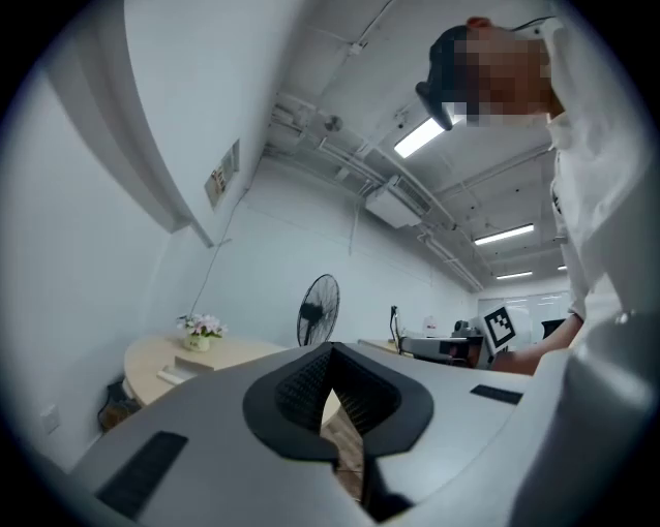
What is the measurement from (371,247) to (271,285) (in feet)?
6.009

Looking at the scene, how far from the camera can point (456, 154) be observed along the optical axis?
65.01 inches

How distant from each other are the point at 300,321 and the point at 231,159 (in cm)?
170.7

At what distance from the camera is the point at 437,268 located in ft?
12.513

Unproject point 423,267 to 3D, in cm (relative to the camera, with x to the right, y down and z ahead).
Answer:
(230.0, 9.0, 348.0)

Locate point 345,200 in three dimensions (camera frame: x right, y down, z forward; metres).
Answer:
(0.266, -1.116, 2.642)

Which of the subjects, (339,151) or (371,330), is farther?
(371,330)

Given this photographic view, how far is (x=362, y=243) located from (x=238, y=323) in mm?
2233

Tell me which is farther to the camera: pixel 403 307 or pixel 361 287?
pixel 403 307

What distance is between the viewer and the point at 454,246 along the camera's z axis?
3731 mm

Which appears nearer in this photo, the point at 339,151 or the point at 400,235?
the point at 339,151

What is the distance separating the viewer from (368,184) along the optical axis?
8.047 ft

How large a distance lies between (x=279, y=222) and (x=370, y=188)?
5.526 feet

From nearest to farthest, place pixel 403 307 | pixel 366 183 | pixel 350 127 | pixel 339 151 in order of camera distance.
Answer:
pixel 350 127
pixel 339 151
pixel 366 183
pixel 403 307

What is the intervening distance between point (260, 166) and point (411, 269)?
349.2 centimetres

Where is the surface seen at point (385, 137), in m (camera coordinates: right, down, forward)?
(0.777, -1.779, 1.770)

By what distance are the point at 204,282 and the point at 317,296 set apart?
4.344 ft

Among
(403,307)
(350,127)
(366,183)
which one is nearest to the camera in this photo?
(350,127)

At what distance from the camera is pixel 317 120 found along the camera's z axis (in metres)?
1.513

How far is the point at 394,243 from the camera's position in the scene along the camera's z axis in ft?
10.110

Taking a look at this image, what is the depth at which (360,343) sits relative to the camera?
2.251m

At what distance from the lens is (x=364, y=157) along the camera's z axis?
2.105 meters

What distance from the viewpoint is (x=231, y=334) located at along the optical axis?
1538mm
